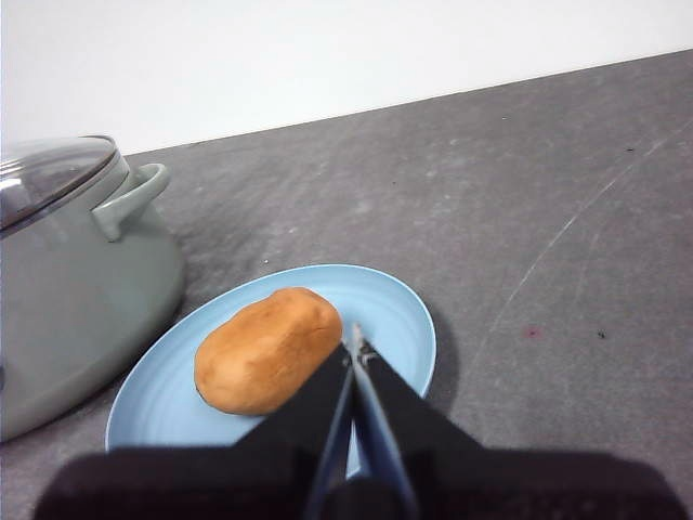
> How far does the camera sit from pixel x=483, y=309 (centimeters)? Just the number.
32
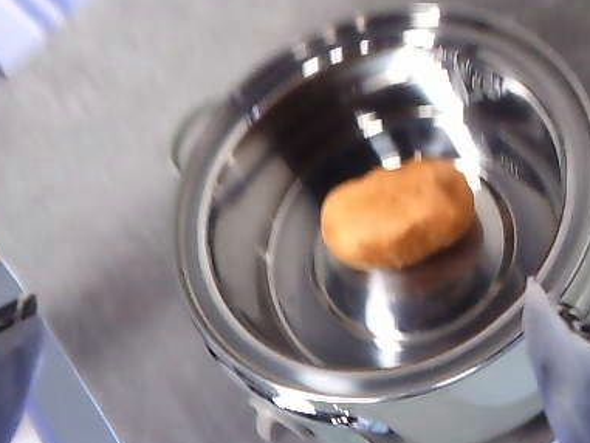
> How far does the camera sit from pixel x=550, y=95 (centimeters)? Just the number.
36
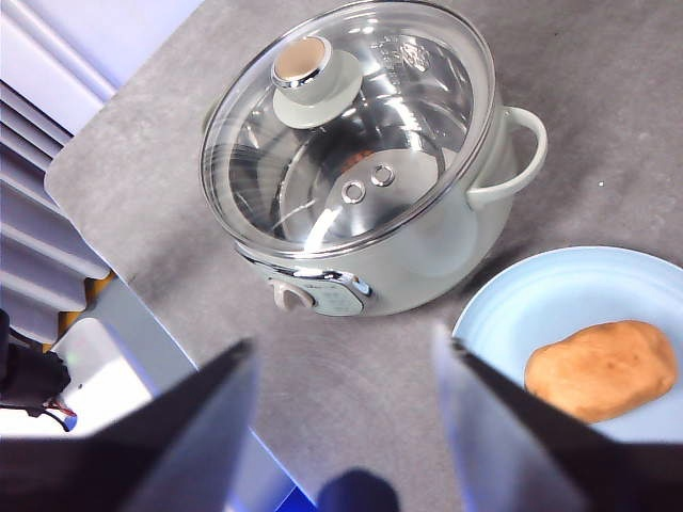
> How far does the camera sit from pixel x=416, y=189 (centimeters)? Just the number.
46
